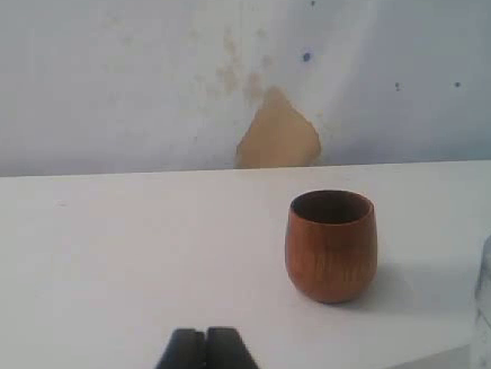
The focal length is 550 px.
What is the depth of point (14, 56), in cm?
65.8
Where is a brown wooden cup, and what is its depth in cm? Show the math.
Pixel: (330, 240)
Opposite edges: (331, 190), (331, 302)
Span in the image = 302 - 190 = 112 px
Real span ≈ 9.1 cm
Distance = focal length * real span / span in the image = 550 * 9.1 / 112 = 44.7 cm
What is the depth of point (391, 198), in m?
0.597
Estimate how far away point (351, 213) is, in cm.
45.1
